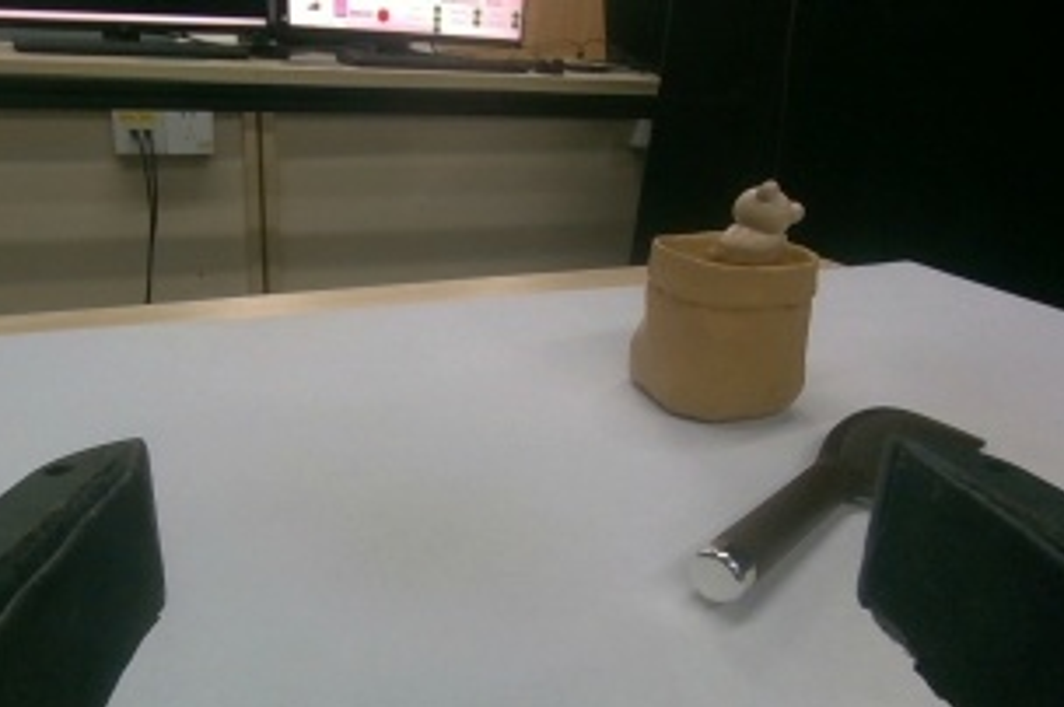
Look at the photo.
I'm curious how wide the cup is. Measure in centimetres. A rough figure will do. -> approx. 8 cm
